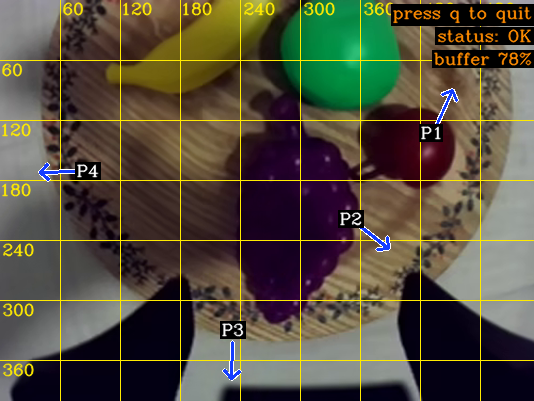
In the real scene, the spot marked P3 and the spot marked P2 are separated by 15.3 cm, point to point.
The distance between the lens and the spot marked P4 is 24.7 cm.
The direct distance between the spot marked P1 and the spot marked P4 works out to 29.0 cm.
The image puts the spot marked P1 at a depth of 26.5 cm.
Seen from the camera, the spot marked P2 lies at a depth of 27.9 cm.
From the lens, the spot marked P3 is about 29.3 cm away.
